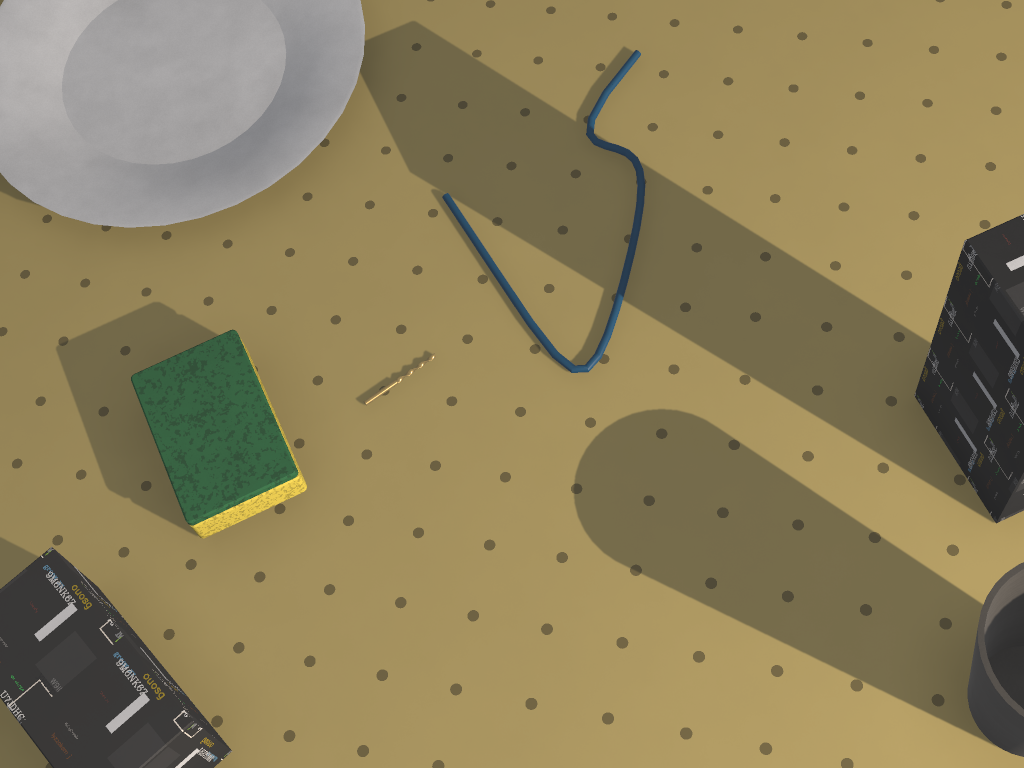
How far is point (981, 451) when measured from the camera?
789mm

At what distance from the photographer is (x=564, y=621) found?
2.680 ft

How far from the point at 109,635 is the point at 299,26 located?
1.465ft

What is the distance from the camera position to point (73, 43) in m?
1.025

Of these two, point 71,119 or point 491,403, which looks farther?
point 71,119

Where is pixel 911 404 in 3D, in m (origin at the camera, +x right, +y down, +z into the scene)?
(0.228, 0.012, 0.850)

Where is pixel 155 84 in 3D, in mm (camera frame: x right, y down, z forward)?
(-240, -201, 1002)

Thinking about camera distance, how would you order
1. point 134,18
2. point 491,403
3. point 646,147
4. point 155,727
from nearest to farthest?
1. point 155,727
2. point 491,403
3. point 646,147
4. point 134,18

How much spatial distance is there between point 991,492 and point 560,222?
1.000 ft

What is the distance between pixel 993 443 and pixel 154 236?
1.730 feet

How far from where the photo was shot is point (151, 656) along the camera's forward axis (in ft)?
2.666

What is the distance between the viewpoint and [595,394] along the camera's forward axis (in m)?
0.874

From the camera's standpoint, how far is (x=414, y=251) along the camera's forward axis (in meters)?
0.929

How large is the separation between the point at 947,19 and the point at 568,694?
501 millimetres

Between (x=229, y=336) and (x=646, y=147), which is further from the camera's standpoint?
(x=646, y=147)

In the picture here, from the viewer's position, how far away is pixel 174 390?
87.2 cm

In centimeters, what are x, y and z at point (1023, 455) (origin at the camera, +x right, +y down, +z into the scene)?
(25.3, 3.5, 73.8)

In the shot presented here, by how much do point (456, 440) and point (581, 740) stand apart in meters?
0.189

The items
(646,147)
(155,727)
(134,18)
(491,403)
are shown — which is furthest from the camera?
(134,18)

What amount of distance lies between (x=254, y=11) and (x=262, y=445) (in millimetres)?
338

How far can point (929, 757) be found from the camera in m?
0.766

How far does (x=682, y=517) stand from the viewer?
836 millimetres
